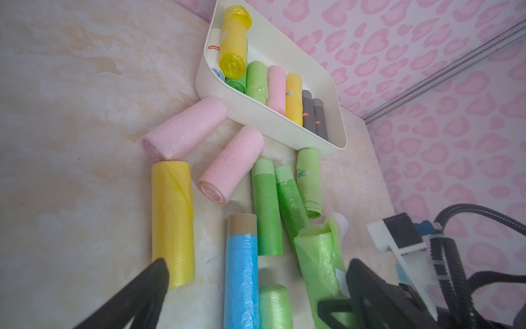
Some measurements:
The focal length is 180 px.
From the wrist camera view, how far is the yellow roll at 172,208 from the fingertips? In mm, please. Answer in JSON. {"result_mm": 146}
Give the horizontal offset in the image from the fingertips to the grey roll at 309,121. In mm, please. Answer in JSON. Positive means right. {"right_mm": 126}
What's the horizontal offset of the pink roll at 168,143 from the tool tip in this view? In mm, please. Answer in JSON. Count right as positive. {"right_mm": -110}
How far forward of the tool tip is the grey roll at 309,121, along the tool axis? In mm, please. Answer in JSON. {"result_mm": 374}
How much farther forward along the gripper's axis is the pink roll at 168,143 than the fingertips? In mm, please. Answer in JSON. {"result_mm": 153}
